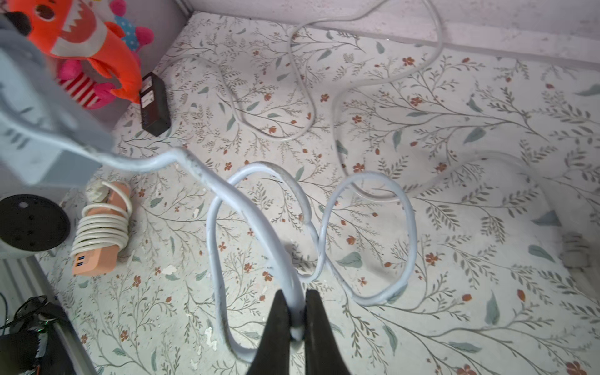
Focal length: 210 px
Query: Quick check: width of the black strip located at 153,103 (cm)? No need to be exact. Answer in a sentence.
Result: A grasp on the black strip located at 153,103 requires a jaw opening of about 6 centimetres.
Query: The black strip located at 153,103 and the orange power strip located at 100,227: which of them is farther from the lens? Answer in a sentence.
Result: As for the black strip located at 153,103 and the orange power strip located at 100,227, the farther away is the black strip.
